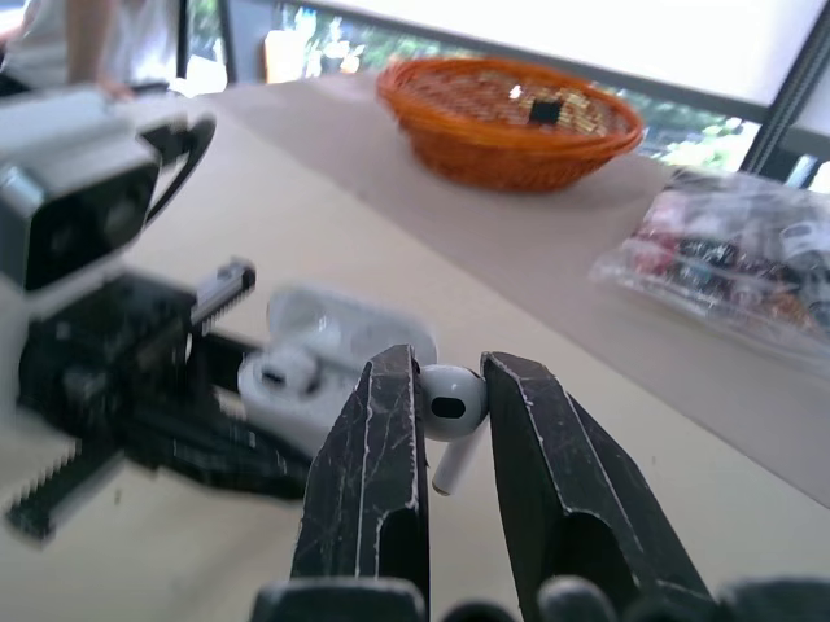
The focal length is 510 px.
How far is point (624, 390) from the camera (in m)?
0.311
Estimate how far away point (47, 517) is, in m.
0.137
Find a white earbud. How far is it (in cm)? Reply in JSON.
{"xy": [454, 389], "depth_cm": 9.3}
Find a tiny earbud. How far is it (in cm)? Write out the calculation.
Location: (289, 369)
Endpoints: (258, 362), (319, 375)
Span in the image = √((319 - 258)² + (375 - 362)²) = 62 px
Physical span ≈ 1.8 cm
Depth = focal length × physical span / span in the image = 510 × 1.8 / 62 = 14.8 cm
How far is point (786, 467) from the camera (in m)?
0.277
